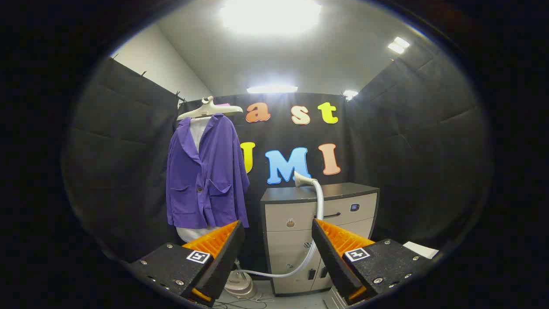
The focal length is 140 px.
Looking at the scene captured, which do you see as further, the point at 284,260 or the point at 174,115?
the point at 174,115

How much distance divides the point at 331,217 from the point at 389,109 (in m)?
0.847

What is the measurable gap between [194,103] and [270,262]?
164.9 centimetres

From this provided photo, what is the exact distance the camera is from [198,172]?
53.0cm

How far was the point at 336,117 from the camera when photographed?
1.204 metres

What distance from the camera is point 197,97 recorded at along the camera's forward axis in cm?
239.1

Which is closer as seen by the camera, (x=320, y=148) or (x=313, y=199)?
(x=313, y=199)

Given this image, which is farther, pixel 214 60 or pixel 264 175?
pixel 214 60

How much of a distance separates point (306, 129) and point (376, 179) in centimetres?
72.7

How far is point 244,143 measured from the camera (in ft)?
3.870

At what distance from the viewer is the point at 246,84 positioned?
113.37 inches

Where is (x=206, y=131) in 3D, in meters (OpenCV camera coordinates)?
(-0.298, -0.119, 0.570)

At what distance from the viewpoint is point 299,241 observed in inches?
18.33

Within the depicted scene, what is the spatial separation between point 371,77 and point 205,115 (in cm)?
338.2

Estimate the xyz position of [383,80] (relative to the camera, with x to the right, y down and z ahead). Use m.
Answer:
(0.783, -0.632, 0.674)

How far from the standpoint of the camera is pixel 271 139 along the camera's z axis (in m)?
1.186

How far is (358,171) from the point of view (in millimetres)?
957

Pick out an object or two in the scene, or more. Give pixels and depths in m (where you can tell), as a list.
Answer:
- cabinet [342,190]
- pale hanger [210,109]
- purple jacket [206,172]: 0.525 m
